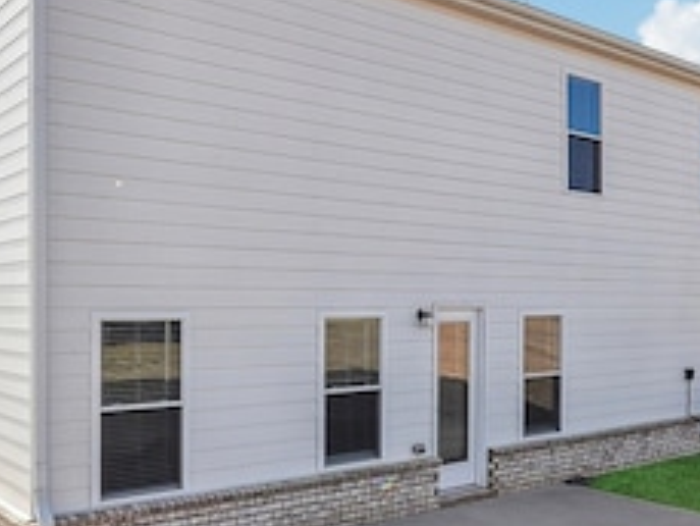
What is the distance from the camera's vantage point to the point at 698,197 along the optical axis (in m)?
14.1

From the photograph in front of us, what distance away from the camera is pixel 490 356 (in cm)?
1058

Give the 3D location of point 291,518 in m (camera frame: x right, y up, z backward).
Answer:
(-0.62, -2.53, -8.14)

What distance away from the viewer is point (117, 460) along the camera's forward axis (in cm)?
704

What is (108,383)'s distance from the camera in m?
7.02

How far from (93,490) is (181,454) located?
911 millimetres

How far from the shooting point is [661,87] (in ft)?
44.0

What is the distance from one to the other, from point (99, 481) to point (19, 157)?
9.25 ft

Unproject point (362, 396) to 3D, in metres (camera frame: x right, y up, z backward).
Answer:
(0.07, -1.45, -9.04)

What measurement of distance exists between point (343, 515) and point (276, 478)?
0.93 meters

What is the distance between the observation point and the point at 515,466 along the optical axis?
35.2 ft

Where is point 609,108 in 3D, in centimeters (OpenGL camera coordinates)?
(351, 211, -1252)

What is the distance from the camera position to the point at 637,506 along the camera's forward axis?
33.5 feet

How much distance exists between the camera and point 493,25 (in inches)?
424

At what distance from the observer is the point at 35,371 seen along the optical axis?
21.1 ft
